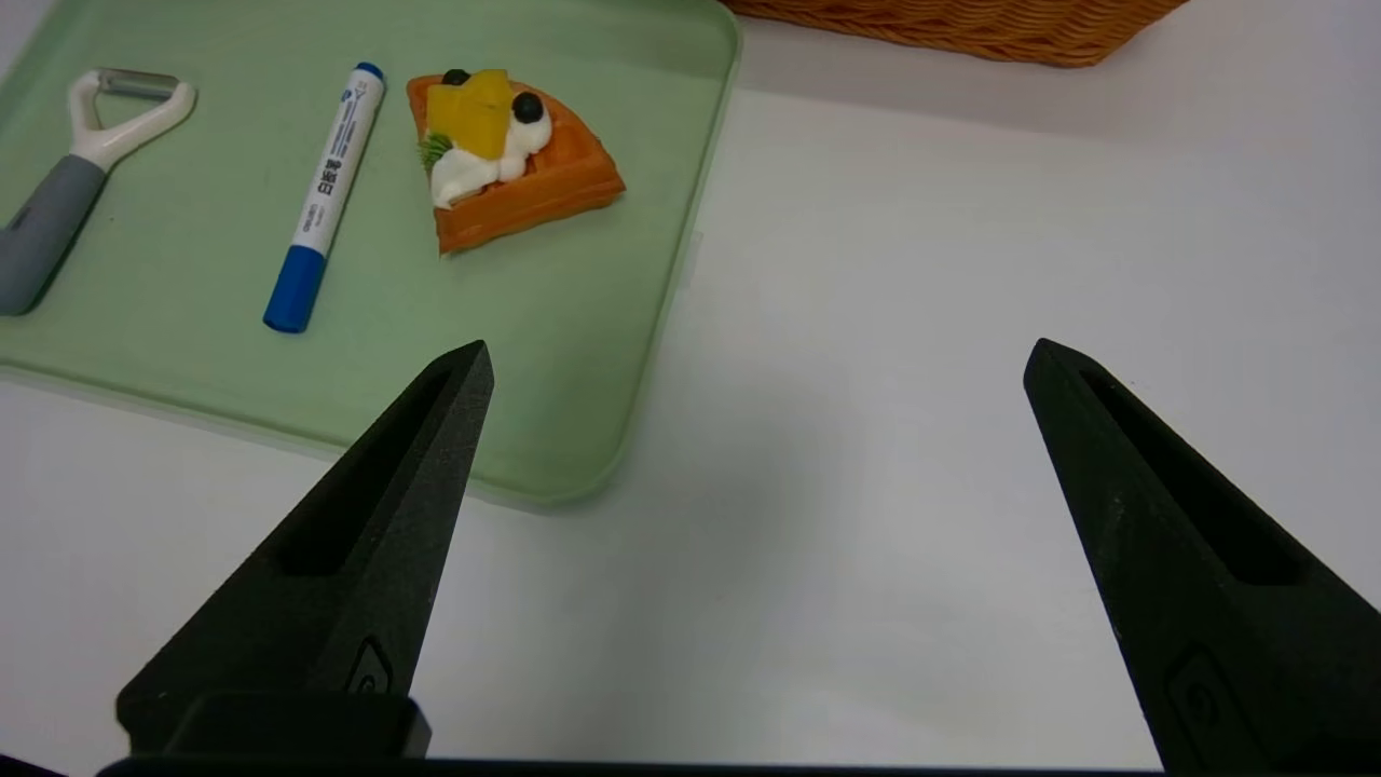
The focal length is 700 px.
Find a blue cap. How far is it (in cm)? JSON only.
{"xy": [304, 266], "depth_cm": 31.7}
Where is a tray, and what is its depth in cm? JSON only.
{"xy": [146, 330], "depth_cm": 32.8}
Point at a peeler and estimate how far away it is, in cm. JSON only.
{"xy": [45, 225], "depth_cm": 33.1}
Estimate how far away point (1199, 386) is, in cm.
28.7
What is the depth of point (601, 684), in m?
0.268
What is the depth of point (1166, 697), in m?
0.080
